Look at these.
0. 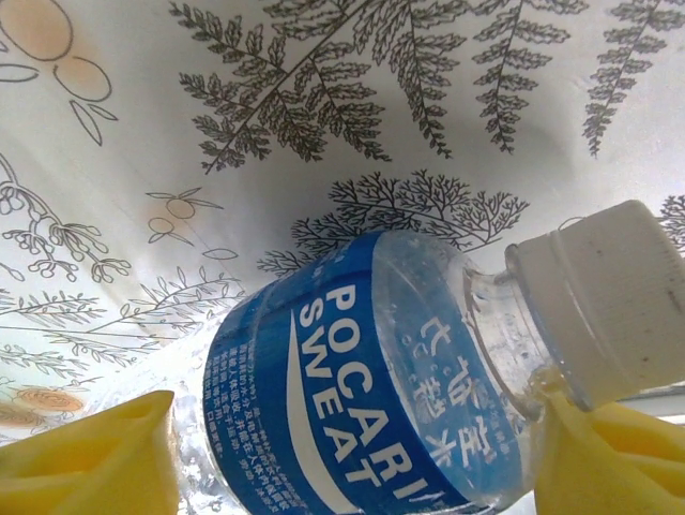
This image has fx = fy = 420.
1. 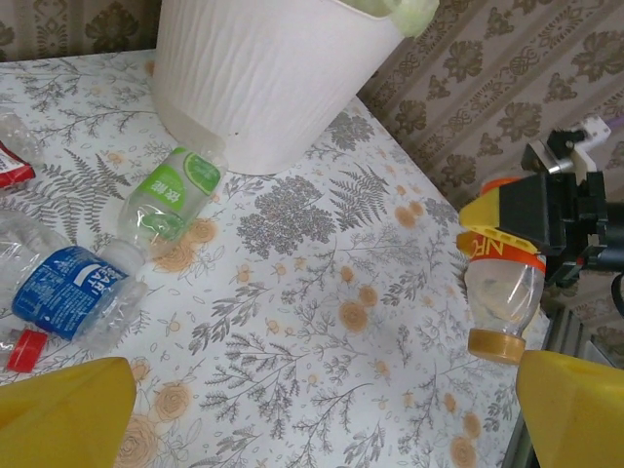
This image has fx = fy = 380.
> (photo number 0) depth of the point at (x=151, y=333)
147mm.
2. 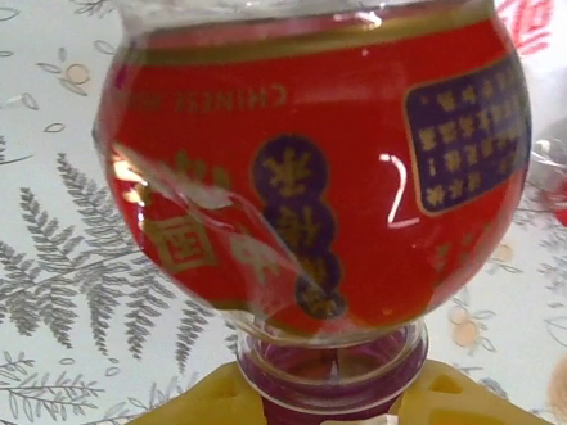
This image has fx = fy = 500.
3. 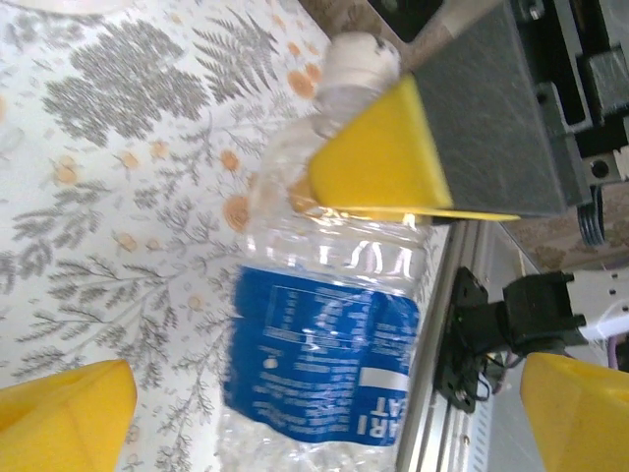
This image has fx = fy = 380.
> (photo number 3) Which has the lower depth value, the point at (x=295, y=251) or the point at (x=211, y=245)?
The point at (x=295, y=251).
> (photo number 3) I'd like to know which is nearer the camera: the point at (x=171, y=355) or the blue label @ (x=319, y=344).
The blue label @ (x=319, y=344).
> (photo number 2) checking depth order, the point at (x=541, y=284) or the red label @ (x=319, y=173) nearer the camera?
The red label @ (x=319, y=173).
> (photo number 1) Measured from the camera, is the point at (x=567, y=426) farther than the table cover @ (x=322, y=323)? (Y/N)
N.
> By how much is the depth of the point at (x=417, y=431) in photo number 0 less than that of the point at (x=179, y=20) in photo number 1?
287mm.
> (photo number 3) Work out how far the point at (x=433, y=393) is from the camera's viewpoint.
442mm.
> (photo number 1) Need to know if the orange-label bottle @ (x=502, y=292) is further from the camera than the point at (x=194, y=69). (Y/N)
N.
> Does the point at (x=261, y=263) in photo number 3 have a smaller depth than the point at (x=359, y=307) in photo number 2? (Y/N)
N.
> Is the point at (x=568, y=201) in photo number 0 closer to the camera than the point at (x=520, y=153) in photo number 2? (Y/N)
N.
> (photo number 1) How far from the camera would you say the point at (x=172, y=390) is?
324mm.
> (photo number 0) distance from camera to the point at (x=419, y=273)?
84mm.
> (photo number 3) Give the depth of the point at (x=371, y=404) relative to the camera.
117mm.
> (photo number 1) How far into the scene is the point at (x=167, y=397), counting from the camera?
319mm.
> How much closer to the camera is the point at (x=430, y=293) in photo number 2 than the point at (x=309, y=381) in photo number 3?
45mm.
